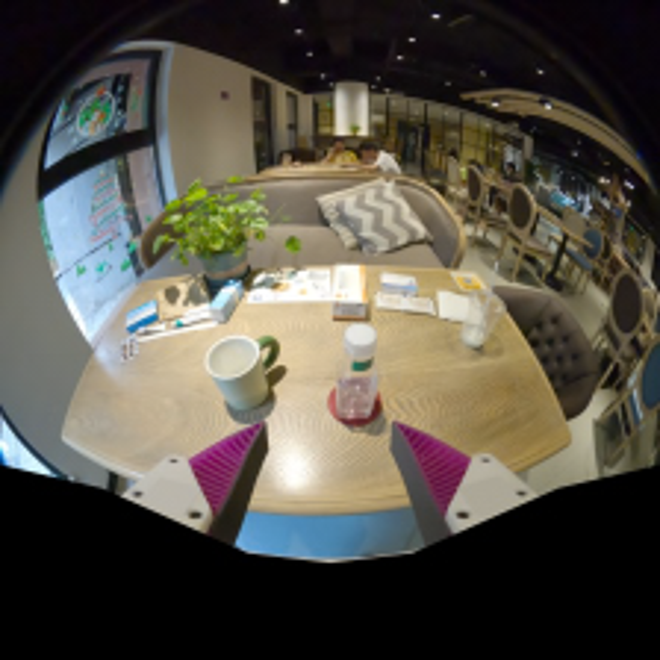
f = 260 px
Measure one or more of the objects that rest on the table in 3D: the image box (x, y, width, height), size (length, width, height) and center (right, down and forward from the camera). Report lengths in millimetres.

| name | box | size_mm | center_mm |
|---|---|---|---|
| white mug | [206, 336, 74, 74] | [114, 90, 97] | [-136, 77, 393] |

